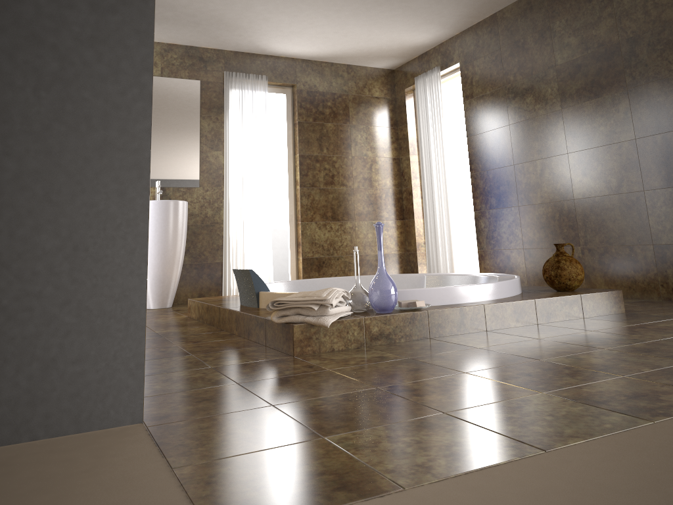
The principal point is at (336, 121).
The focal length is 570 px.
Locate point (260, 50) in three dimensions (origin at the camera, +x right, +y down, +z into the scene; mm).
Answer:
(-801, -747, 5991)

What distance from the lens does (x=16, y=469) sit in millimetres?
1172

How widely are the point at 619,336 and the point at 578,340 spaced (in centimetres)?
19

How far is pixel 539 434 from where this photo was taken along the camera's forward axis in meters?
1.24

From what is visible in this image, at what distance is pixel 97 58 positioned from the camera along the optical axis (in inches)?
63.6

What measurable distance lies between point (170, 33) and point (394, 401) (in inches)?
179

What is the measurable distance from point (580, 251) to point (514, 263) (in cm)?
71

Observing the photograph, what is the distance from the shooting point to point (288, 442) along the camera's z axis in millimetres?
1256

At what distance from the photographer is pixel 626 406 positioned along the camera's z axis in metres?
1.42

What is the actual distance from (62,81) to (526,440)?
1.44 meters

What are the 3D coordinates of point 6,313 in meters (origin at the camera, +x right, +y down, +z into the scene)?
(-0.81, 0.47, 1.39)

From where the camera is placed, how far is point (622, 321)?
2862 millimetres

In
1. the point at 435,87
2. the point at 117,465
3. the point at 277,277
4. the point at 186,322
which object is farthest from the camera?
the point at 277,277

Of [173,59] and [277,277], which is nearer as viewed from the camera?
[173,59]

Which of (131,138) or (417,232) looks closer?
(131,138)

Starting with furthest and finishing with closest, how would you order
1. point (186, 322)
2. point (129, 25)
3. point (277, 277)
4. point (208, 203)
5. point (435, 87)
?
1. point (277, 277)
2. point (435, 87)
3. point (208, 203)
4. point (186, 322)
5. point (129, 25)

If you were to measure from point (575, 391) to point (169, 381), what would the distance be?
4.23ft

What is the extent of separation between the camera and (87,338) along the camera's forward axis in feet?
4.77

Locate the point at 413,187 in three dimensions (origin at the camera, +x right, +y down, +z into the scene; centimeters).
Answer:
(86, 73, 633)

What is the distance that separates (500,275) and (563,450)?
2.60 metres

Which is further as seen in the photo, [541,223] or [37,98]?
[541,223]

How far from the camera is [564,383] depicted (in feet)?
5.46

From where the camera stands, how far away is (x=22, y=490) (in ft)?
3.49
